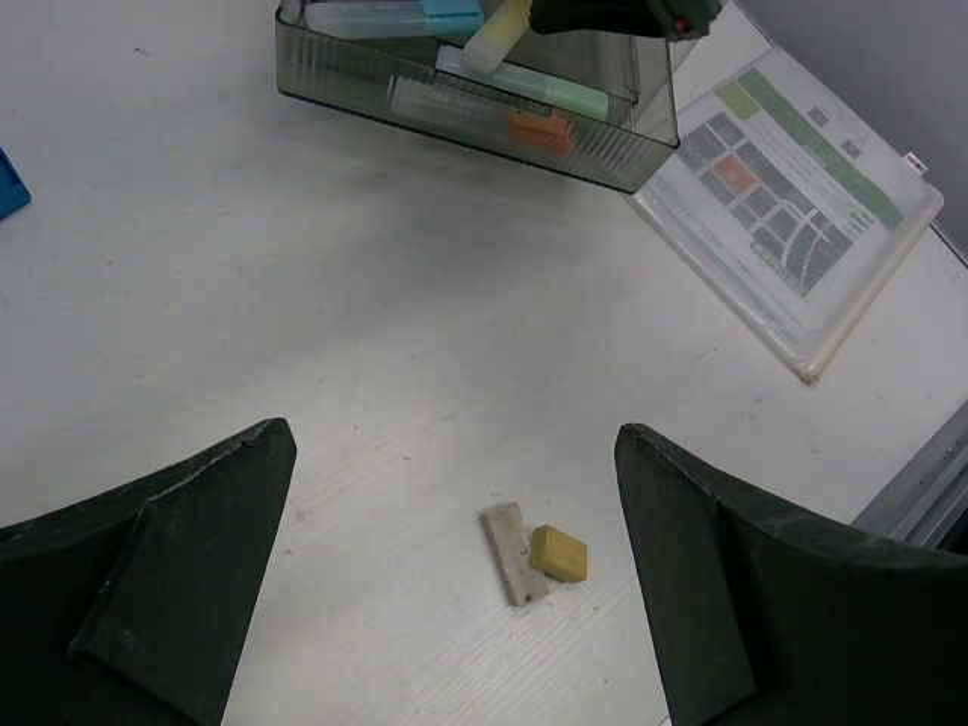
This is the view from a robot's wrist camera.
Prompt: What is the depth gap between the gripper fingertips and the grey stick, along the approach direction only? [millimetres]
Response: Measured along the approach axis, the fingertips are short of the grey stick by 47 millimeters.

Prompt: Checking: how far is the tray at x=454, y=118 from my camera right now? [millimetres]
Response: Seen from the camera, the tray lies at a depth of 354 millimeters.

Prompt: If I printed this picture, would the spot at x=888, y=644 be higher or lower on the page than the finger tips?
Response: In the picture, the spot at x=888, y=644 appears lower than the finger tips.

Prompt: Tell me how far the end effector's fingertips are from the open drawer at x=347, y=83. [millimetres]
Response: Distance from the claw tips to the open drawer is estimated at 265 millimeters.

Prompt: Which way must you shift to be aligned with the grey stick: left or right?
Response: The side of the gripper that the grey stick is on is the right.

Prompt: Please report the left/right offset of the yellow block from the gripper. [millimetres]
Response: To be in line with the yellow block, the fingertips should slide 52 millimeters to the right.

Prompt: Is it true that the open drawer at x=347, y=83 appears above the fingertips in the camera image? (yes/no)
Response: Yes.

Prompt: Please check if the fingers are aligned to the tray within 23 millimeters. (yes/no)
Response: no

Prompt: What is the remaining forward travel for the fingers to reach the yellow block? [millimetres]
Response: Moving straight along its axis, the tool tip reaches the level of the yellow block after 47 millimeters.

